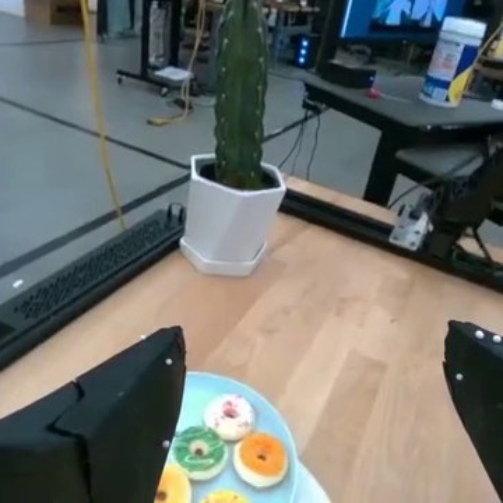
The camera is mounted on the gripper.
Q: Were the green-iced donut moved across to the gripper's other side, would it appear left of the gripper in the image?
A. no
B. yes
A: A.
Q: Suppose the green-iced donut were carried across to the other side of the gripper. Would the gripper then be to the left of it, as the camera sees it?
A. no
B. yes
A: B.
